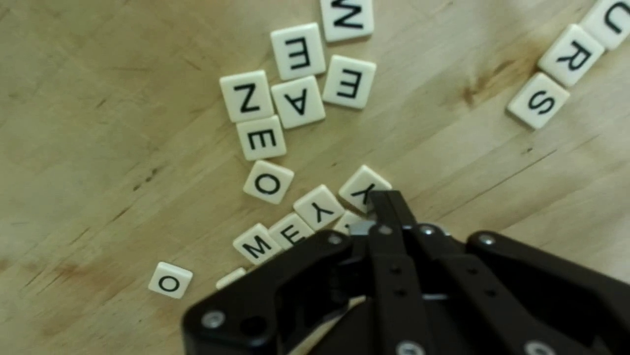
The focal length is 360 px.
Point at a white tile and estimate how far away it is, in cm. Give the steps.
Position in the image: (351, 72)
Opposite edges: (343, 105), (354, 59)
Span in pixels = √((354 - 343)² + (105 - 59)²) = 47 px
True span ≈ 1.9 cm
Distance from the camera = focal length · true span / span in pixels = 360 · 1.9 / 47 = 14.6 cm
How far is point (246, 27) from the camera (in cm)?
13.9
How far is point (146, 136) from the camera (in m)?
0.158
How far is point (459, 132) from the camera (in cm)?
16.3
